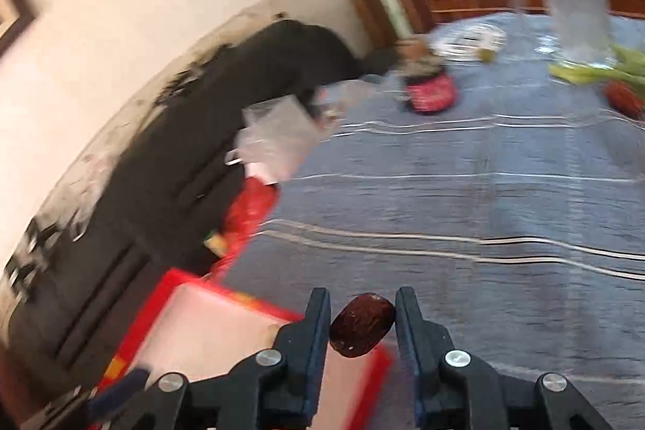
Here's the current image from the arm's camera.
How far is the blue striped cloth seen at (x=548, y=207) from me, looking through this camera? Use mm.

210 millimeters

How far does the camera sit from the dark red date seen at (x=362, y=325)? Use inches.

4.6 inches

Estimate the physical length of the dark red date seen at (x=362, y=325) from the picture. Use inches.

1.1 inches

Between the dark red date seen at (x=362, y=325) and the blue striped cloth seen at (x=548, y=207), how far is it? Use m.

0.173 meters

